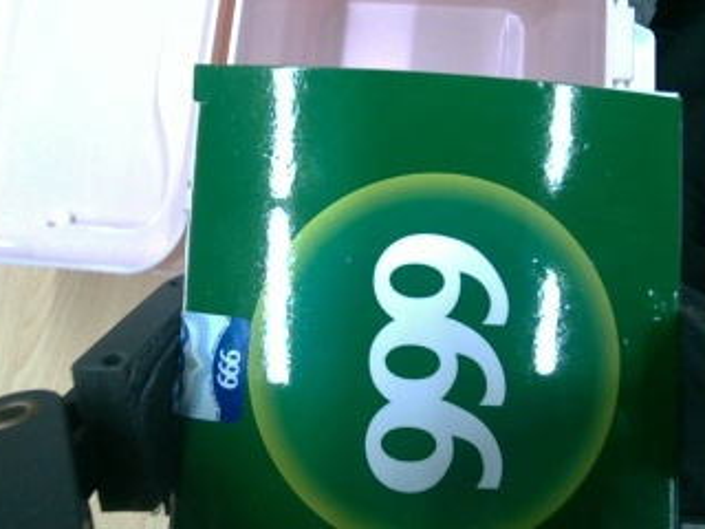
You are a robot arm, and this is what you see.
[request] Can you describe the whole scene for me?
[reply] A shiny green box with a lighter-rimmed circle and large white digits fills much of the view, with black gripper parts visible at the left. Behind it is a pale pinkish plastic container, with a similar pale plastic piece at the upper left. Part of a light wood-look surface shows underneath.
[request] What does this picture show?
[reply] It shows a glossy green box printed with white numbers, seen close up beside a black gripper and in front of a pale plastic container.
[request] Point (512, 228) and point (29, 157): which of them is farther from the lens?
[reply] point (29, 157)
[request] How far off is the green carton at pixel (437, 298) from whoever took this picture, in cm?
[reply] about 7.3 centimetres
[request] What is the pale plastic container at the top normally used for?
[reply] Storing or holding things.
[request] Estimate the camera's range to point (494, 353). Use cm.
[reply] about 7.2 centimetres
